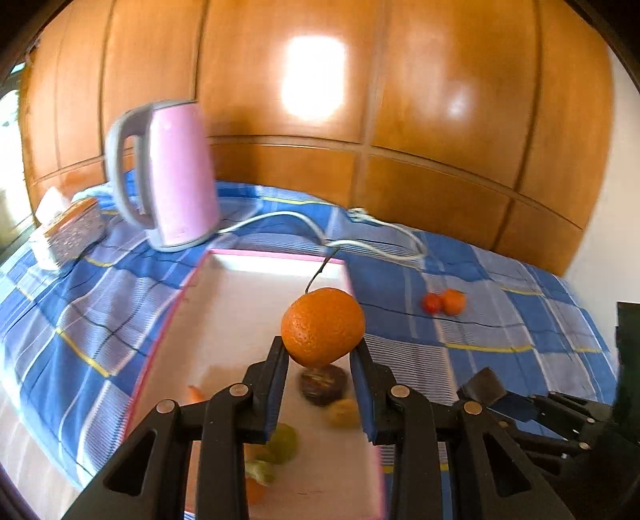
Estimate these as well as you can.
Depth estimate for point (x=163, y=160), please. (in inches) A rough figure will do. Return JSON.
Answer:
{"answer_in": 10}
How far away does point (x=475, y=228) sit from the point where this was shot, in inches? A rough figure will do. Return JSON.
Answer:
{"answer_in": 19}
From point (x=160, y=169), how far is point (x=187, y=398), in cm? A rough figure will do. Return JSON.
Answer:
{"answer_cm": 29}
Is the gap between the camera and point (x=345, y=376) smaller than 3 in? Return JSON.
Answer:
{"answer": false}
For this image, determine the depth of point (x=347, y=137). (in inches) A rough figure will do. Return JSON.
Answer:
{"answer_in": 17}
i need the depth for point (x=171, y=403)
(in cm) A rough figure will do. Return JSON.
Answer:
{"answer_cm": 6}
